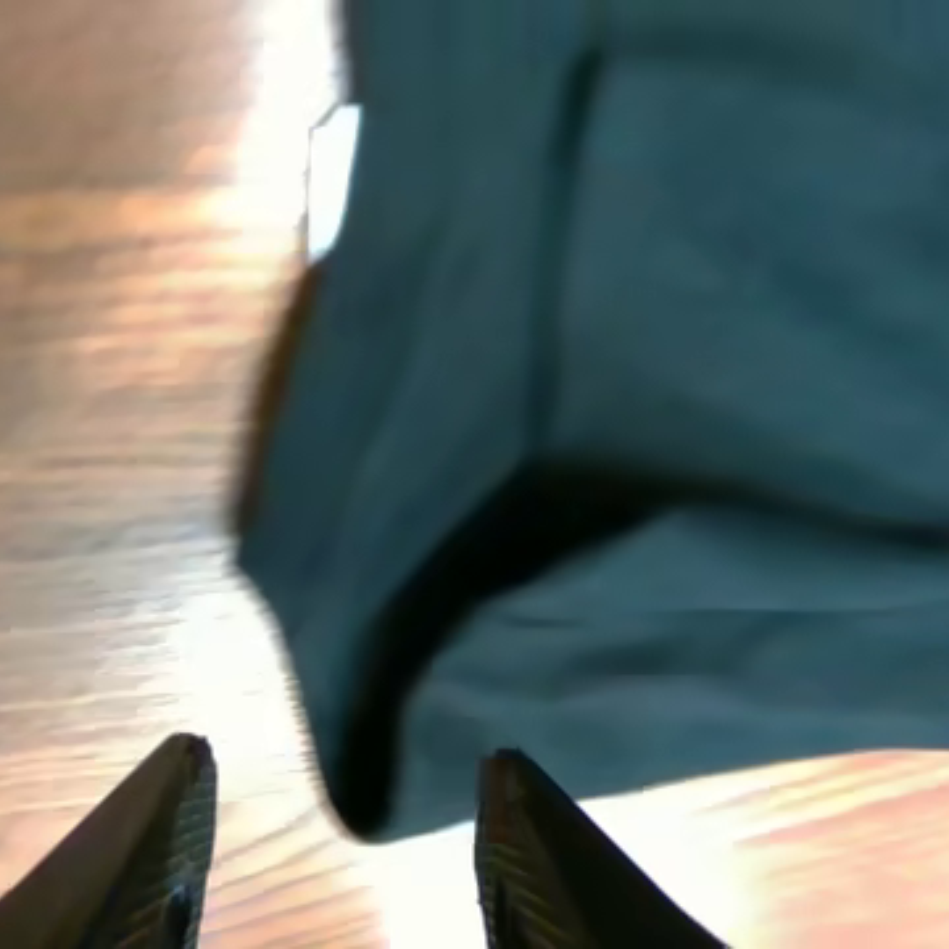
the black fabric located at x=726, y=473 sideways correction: right: 0.091 meters
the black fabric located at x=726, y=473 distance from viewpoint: 0.205 meters
